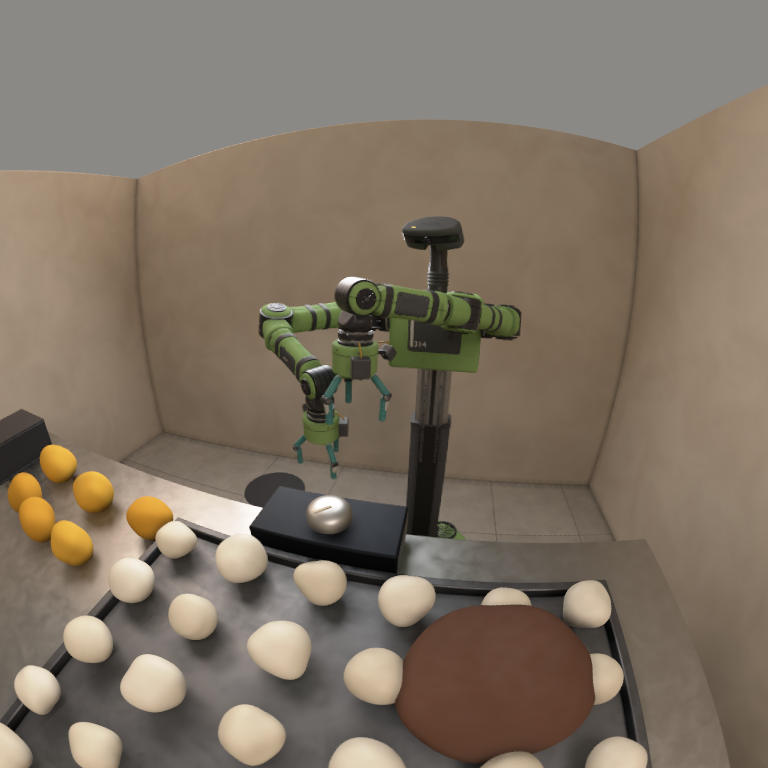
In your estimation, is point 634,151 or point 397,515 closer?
point 397,515

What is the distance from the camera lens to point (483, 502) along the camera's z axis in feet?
6.91

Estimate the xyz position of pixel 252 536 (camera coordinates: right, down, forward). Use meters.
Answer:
(-0.289, 0.335, 0.659)

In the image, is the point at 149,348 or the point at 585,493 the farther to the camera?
the point at 149,348

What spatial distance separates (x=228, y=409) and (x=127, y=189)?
7.015 feet

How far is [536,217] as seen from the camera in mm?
1689

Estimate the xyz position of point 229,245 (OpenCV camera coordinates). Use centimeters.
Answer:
(-108.8, -97.5, 209.2)

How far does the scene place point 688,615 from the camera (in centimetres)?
78.0

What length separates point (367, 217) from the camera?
1.88 metres

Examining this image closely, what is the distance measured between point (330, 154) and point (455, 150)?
30.19 inches

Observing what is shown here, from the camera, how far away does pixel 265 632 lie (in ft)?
1.44

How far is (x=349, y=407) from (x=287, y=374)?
19.69 inches

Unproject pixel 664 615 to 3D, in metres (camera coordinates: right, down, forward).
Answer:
(0.654, 0.540, 0.466)

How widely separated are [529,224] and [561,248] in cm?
24.0

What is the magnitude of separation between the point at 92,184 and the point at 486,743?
3392mm

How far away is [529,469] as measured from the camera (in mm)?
2237

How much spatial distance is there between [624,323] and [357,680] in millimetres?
2264

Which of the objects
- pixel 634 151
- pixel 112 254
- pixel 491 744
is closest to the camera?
pixel 491 744

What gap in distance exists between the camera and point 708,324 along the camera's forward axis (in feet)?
3.28

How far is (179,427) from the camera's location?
276.2 centimetres

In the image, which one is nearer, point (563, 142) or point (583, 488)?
point (563, 142)

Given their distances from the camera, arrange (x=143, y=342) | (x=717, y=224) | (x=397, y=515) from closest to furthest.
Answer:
(x=397, y=515), (x=717, y=224), (x=143, y=342)

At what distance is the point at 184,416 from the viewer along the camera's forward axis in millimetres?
2699
